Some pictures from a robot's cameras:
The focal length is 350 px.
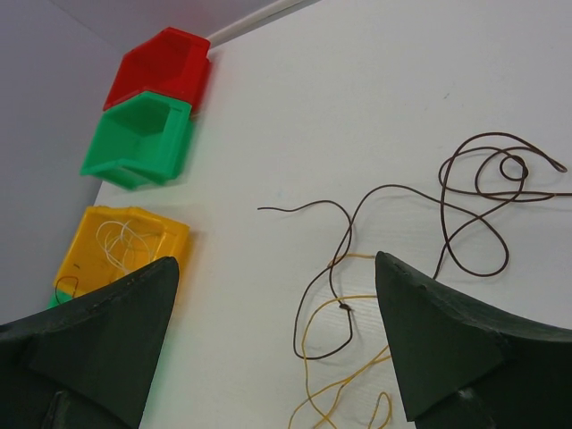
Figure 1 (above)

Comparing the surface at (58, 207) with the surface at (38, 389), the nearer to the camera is the surface at (38, 389).
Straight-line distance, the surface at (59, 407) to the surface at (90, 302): 27 mm.
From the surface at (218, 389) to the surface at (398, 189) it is 258 mm.
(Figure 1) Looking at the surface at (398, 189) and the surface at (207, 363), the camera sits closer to the surface at (398, 189).
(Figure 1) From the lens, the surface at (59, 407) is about 72 mm away.
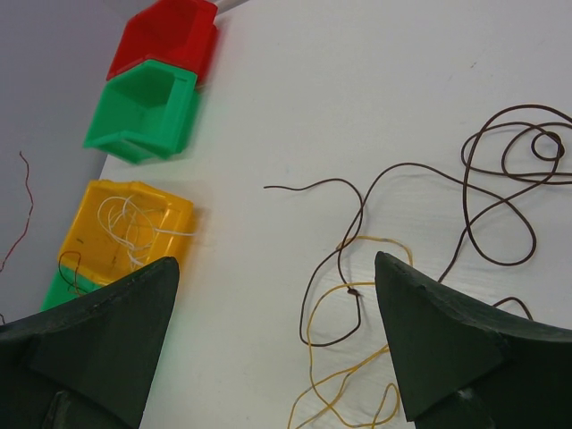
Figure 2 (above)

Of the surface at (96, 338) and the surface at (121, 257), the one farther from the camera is the surface at (121, 257).
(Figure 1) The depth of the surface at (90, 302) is 93 mm.
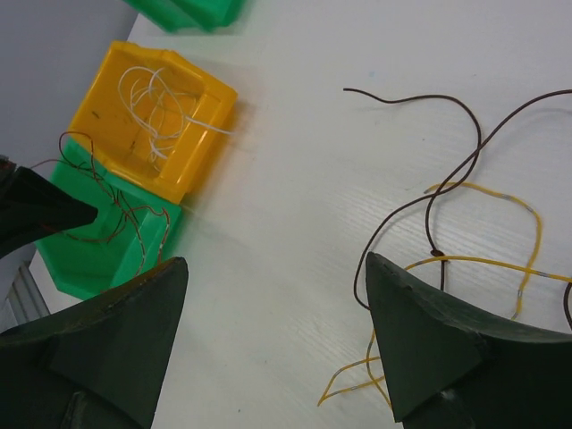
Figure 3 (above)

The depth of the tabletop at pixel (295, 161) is 293 mm.
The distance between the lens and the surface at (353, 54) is 282 mm.
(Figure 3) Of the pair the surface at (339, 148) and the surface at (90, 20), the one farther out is the surface at (90, 20).
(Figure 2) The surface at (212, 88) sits 513 mm from the camera.
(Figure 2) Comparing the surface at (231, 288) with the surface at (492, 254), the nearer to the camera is the surface at (492, 254).
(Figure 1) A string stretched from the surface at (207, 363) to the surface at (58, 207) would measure 482 mm.
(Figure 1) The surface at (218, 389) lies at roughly 349 mm from the camera.
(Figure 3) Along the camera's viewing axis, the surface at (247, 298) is 289 mm out.
